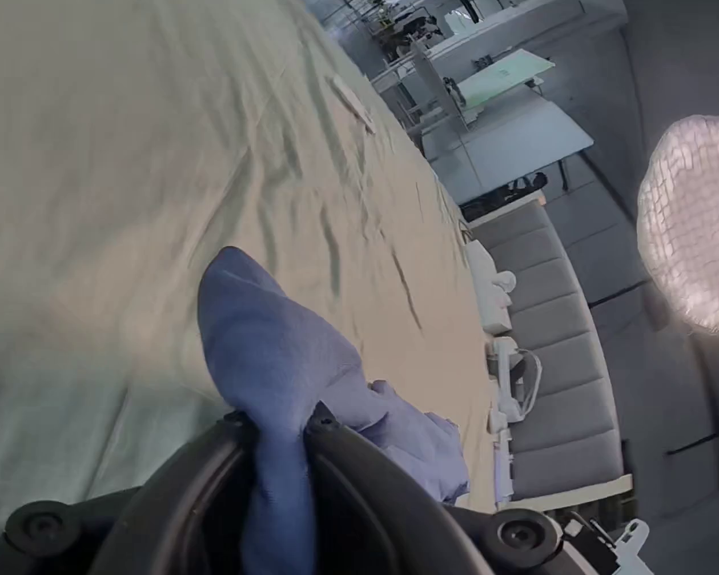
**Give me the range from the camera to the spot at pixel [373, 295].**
16.2 inches.

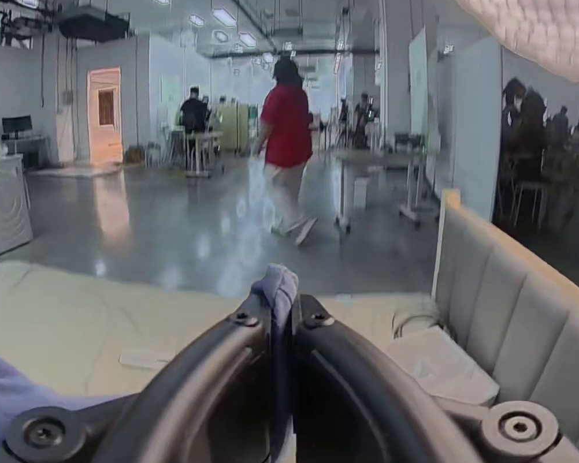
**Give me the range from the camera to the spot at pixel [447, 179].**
142.1 inches.

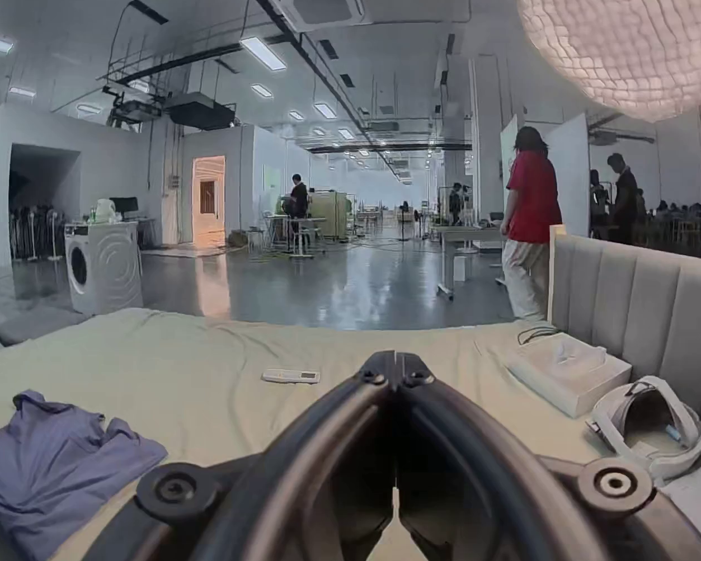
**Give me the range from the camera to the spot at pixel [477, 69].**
197.9 inches.

